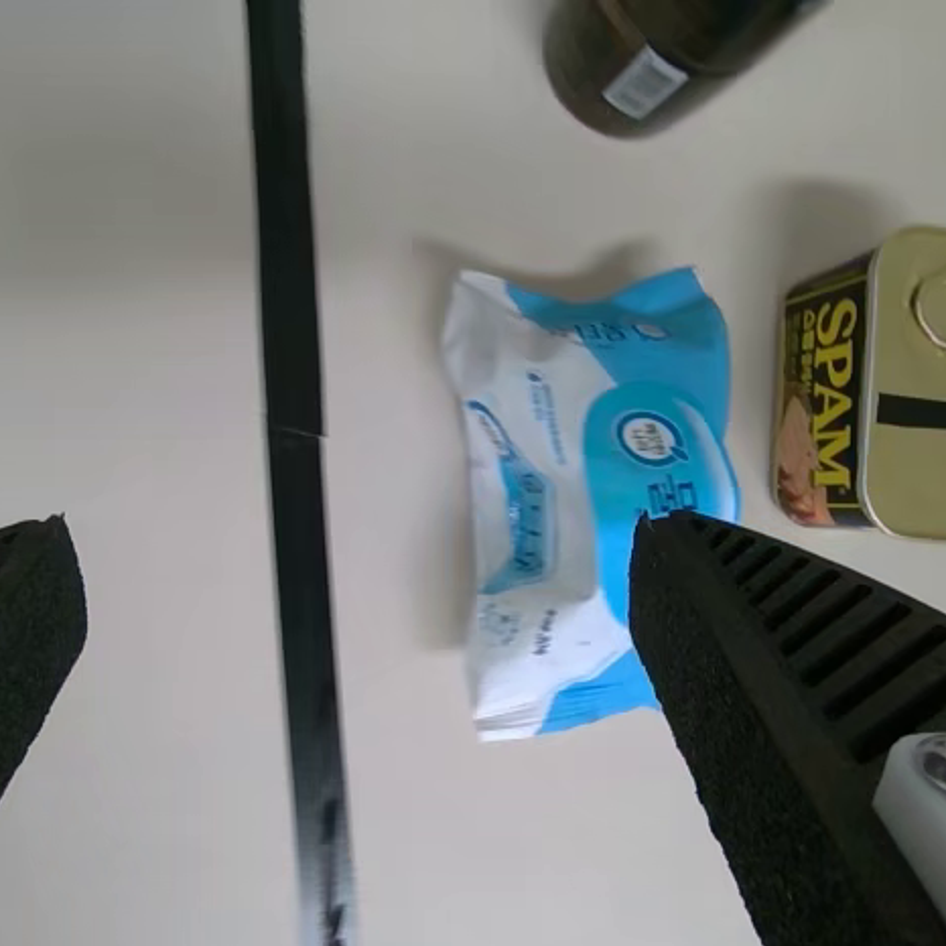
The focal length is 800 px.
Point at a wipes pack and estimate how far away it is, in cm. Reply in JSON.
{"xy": [583, 500], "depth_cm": 22.4}
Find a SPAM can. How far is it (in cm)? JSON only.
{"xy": [938, 388], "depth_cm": 25.8}
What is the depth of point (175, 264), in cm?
25.9
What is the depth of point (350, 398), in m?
0.27
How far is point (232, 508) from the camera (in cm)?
26.1
